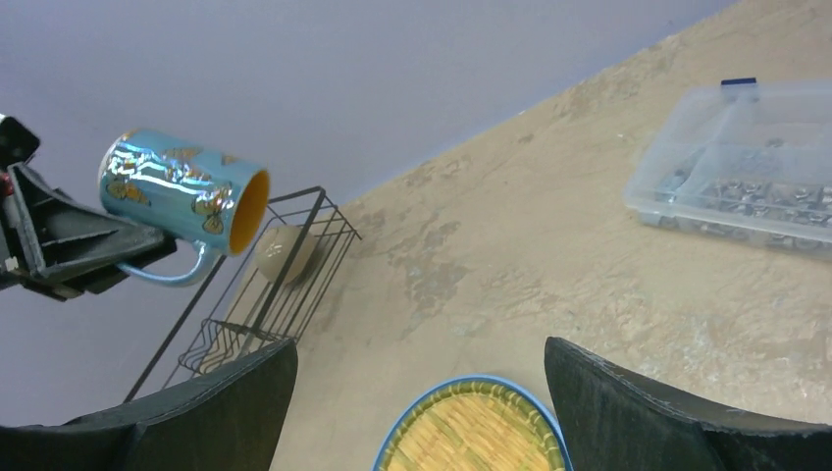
Left or right: which lateral move takes the gripper away from the mug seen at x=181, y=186?
right
Name the horizontal direction in the image that the yellow woven plate seen at x=475, y=427 should be moved to align with the gripper.
left
To get the yellow woven plate seen at x=475, y=427 to the mug, which way does it have to go in the frame: down or up?
up
If the camera-carrying gripper advances 6cm, do the fingertips travel past the point even with the yellow woven plate seen at x=475, y=427? (Y/N)
N
